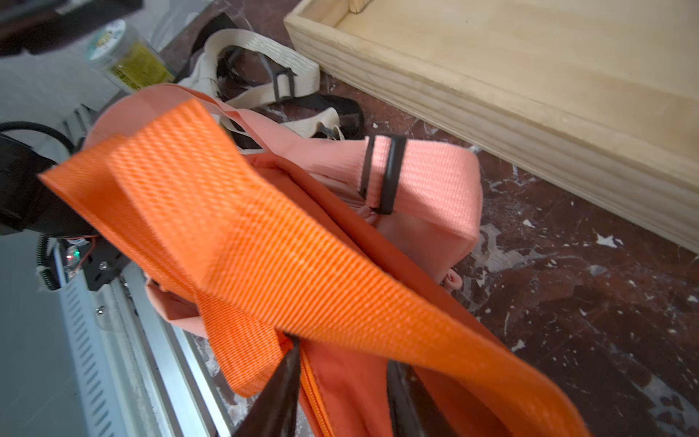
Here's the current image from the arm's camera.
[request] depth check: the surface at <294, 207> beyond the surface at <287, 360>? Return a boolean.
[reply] False
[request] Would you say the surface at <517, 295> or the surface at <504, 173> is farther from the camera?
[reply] surface at <504, 173>
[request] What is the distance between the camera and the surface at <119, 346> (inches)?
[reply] 10.8
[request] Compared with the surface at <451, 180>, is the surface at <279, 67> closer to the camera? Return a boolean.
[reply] False
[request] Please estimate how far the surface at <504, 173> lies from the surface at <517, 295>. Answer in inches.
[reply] 3.9
